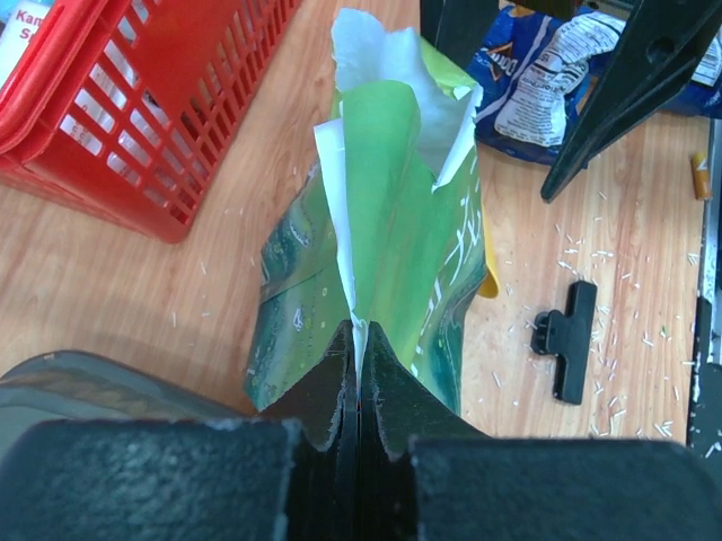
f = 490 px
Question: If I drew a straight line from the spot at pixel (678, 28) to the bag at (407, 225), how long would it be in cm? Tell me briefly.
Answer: Best guess: 11.2 centimeters.

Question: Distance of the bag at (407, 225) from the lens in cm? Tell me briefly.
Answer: The bag at (407, 225) sits about 16.1 centimeters away.

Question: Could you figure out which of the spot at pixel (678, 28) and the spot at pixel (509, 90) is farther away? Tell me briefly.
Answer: The spot at pixel (509, 90) is more distant.

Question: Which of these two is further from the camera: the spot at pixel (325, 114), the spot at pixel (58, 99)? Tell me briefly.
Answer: The spot at pixel (325, 114) is more distant.

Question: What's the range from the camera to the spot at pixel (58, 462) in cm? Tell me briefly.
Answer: 3.2 centimeters.

